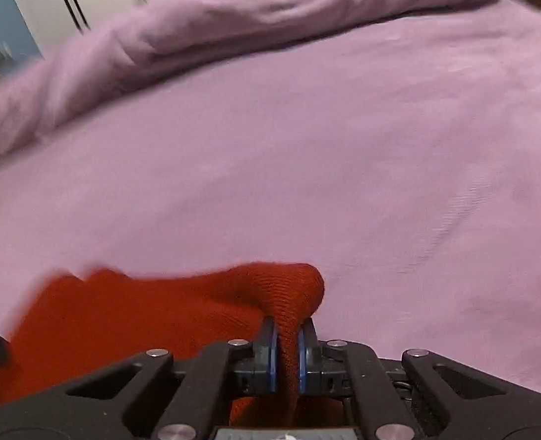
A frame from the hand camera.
point (411,35) z-depth: 48 cm
point (237,46) or point (40,140) farther away: point (40,140)
sensor-to-point (11,320) distance: 31 cm
